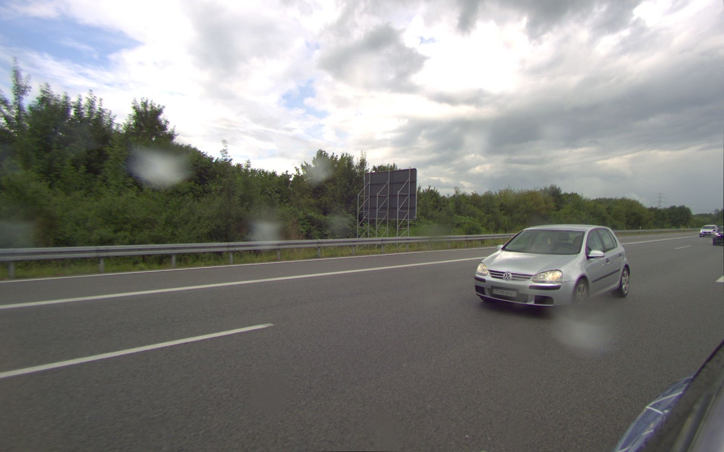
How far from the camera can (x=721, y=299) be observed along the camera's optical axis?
7342 mm

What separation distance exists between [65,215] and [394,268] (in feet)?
39.1

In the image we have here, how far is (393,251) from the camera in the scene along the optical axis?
61.3 feet

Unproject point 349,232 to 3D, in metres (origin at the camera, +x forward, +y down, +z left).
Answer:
(33.54, 0.90, 0.69)

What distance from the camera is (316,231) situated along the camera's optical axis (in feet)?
101

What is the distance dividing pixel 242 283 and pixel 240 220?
10637mm

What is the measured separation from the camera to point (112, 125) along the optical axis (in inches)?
1010

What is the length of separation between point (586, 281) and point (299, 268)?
25.9 ft

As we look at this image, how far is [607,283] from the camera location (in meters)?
6.78

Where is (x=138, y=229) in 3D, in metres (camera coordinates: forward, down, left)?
(14.62, 0.31, 8.54)

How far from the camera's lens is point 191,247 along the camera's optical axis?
1298 cm

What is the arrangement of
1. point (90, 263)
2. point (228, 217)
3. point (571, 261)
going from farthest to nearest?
point (228, 217), point (90, 263), point (571, 261)

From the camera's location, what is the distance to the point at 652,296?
25.0ft

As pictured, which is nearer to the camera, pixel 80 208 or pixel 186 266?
pixel 186 266

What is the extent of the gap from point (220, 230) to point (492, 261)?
43.4 feet

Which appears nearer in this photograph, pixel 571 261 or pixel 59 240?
pixel 571 261

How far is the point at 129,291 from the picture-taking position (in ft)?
25.3

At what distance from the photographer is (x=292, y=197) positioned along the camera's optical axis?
111 feet

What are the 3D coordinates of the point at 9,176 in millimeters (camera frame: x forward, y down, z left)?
(11869, -1396, 11004)

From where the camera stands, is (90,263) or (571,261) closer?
(571,261)

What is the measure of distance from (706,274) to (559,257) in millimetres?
8338

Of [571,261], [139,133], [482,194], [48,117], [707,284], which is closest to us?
[571,261]

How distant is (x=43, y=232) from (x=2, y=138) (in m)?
13.0
